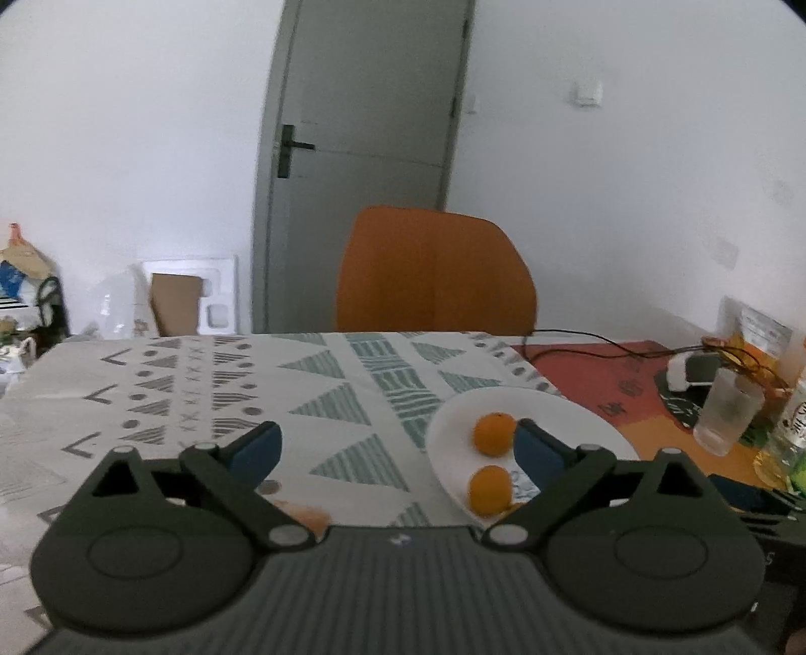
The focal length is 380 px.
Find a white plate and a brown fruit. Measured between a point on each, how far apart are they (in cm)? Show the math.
White plate: pixel (454, 458), depth ≈ 29.9 cm
Brown fruit: pixel (493, 433), depth ≈ 31.7 cm
Gap across the image ≈ 4.1 cm
Depth gap = 31.7 - 29.9 = 1.8 cm
Straight-line distance = sqrt(gap across the image^2 + depth gap^2) = sqrt(4.1^2 + 1.8^2) = 4.5 cm
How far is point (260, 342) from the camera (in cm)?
46.5
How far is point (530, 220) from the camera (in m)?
1.192
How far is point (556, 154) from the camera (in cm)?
103.4
